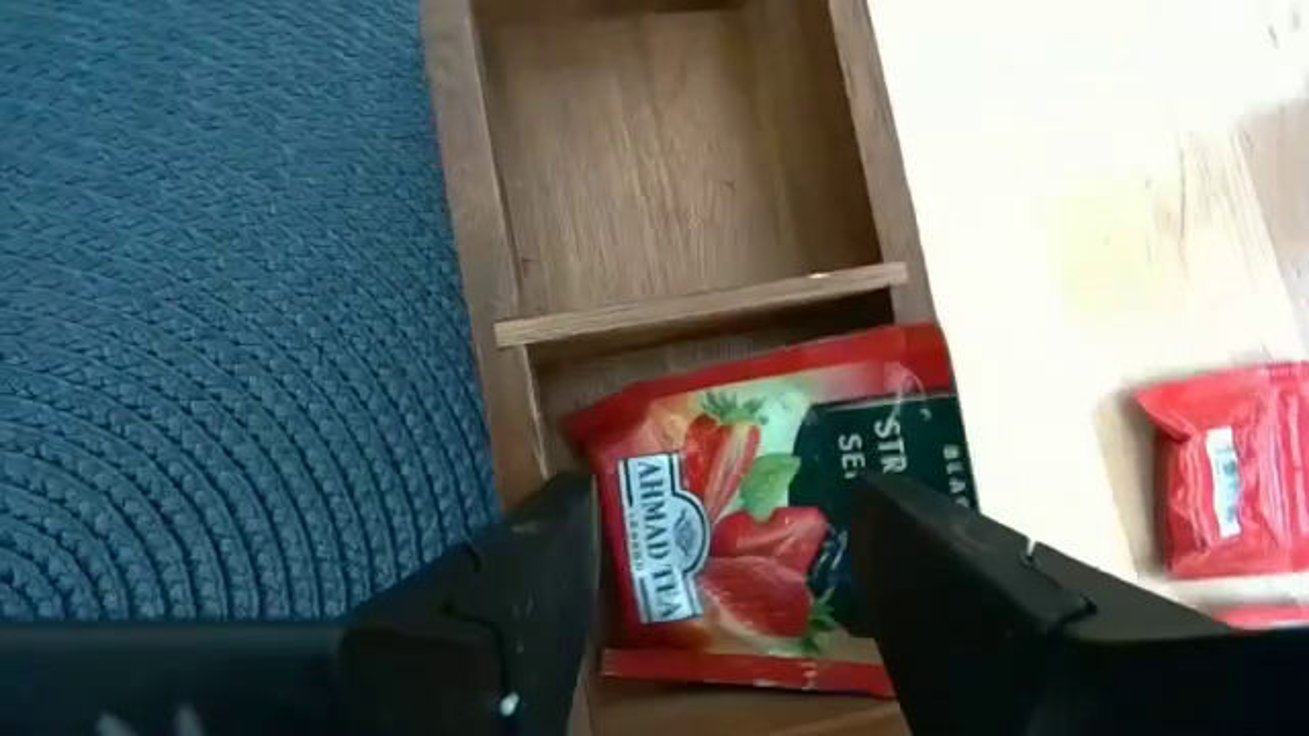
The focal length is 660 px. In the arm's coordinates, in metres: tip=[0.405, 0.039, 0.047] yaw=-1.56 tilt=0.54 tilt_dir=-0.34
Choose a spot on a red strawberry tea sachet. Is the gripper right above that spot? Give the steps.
Red strawberry tea sachet: pixel (774, 520)
Where the gripper would land: (677, 477)
Gap right in the image ≈ 0.020 m
Gap up in the image ≈ -0.009 m
Image right, in the arm's axes = (cos(yaw), sin(yaw)) = (cos(-1.56), sin(-1.56)) = (0.011, -1.000)
Image up, in the arm's axes = (-sin(yaw), cos(yaw)) = (1.000, 0.011)
Move = gap right × image right + gap up × image up = 0.020 × (0.011, -1.000) + (-0.009) × (1.000, 0.011) = (-0.009, -0.020) m
New position = tip + move = (0.405, 0.039) + (-0.009, -0.020) = (0.396, 0.019) m
Length of the move = √((-0.009)² + (-0.020)²) = 0.022 m
Lined up (within 0.02 m)? 0.022 ≥ 0.02, so no
